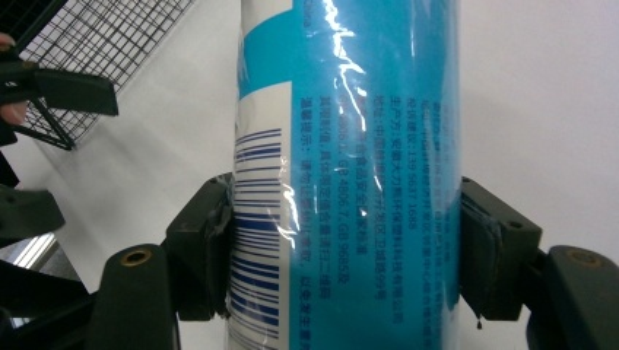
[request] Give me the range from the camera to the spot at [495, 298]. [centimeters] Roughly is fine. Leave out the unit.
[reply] 7
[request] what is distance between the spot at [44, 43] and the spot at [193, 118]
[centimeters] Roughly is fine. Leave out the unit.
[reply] 24
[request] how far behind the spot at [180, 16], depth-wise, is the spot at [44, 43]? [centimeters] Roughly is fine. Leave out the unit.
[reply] 5
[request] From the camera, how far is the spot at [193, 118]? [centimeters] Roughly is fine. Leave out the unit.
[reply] 26
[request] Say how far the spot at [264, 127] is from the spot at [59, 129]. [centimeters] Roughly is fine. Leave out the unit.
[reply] 33
